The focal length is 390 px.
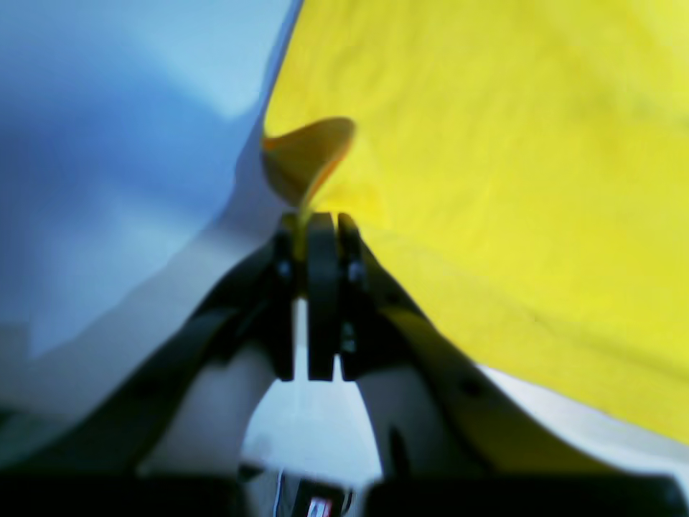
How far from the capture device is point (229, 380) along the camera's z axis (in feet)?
0.245

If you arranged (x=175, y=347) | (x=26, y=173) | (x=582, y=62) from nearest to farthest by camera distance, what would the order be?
(x=175, y=347) < (x=26, y=173) < (x=582, y=62)

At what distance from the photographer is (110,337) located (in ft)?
0.570

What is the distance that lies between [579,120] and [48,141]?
26.3 cm

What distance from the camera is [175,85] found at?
17.8cm

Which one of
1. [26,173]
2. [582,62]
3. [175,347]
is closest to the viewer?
[175,347]

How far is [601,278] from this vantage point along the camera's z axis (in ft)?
0.712

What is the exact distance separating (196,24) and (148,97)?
4.2cm

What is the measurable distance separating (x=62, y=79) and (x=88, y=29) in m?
0.026

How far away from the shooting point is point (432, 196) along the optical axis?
20.2 cm

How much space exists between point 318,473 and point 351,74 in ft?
0.671

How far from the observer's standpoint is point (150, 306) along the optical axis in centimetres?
17.9

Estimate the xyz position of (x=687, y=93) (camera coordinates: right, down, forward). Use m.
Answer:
(0.200, -0.096, 0.242)

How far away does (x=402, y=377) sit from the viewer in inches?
2.91

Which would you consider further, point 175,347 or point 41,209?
point 41,209

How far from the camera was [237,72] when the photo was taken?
185 mm

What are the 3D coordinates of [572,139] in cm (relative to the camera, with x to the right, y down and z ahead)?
(11.9, -6.2, 21.5)

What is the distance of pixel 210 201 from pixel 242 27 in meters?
0.085

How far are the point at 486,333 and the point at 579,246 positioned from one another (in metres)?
0.066

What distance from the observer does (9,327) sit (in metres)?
0.161

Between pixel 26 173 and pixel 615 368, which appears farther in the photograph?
pixel 615 368

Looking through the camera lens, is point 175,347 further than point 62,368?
No

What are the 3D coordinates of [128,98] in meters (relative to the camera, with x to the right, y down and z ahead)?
(-0.100, -0.074, 0.173)
